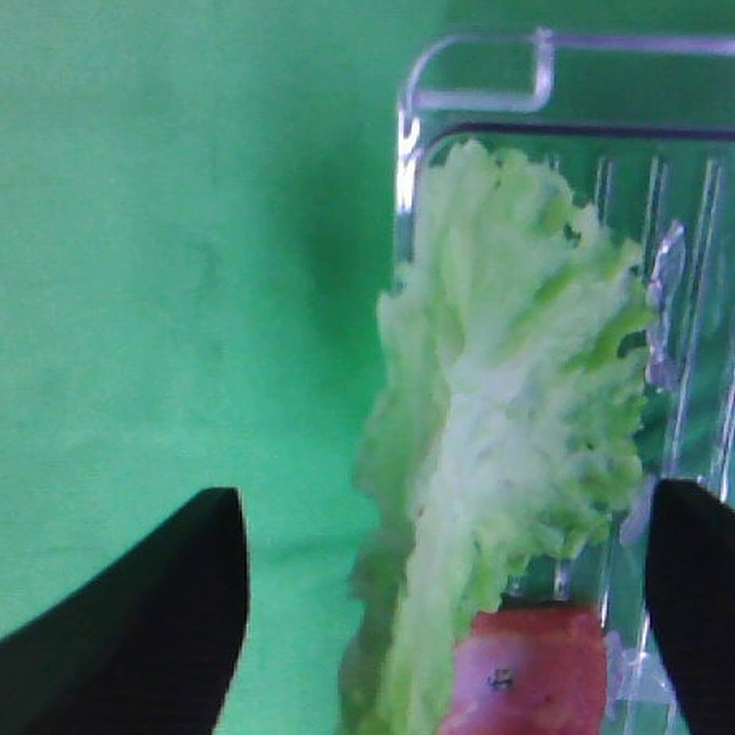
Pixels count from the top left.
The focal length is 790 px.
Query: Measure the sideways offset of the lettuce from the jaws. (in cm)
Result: 1.3 right
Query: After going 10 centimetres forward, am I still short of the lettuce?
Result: nope
